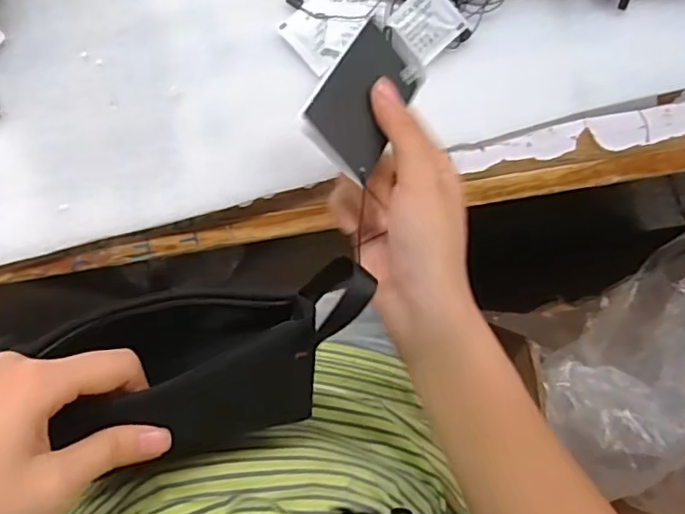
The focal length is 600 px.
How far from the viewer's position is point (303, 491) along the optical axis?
0.331 meters

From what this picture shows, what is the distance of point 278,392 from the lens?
0.325 metres

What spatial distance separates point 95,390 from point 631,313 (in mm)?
571

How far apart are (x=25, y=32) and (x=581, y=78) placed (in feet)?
1.237

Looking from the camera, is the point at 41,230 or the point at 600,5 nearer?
the point at 41,230

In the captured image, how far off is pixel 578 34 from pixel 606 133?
0.073m

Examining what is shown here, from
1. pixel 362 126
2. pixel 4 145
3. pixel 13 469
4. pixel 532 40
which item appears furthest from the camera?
pixel 532 40

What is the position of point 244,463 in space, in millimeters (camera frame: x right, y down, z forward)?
(-56, 114, 334)

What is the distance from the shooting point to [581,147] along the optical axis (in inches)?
17.65

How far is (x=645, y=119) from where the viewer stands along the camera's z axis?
18.17 inches

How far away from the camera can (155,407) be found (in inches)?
11.30

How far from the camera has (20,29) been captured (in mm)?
353

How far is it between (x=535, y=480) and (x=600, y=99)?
266 mm

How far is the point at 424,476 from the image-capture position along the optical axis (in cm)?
40.4

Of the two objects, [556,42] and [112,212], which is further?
[556,42]

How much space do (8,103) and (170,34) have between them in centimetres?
11.1

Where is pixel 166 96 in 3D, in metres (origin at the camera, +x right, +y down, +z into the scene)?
(-0.115, -0.104, 0.375)

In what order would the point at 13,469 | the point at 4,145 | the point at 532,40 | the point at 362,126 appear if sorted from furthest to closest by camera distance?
1. the point at 532,40
2. the point at 4,145
3. the point at 362,126
4. the point at 13,469

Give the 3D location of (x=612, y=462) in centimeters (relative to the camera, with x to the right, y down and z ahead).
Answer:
(25.8, 19.9, 63.5)

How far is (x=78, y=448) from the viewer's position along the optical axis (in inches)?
9.90

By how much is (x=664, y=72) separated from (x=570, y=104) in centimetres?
7.9

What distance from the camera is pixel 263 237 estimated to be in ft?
1.314

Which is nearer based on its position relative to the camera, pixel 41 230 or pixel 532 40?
pixel 41 230
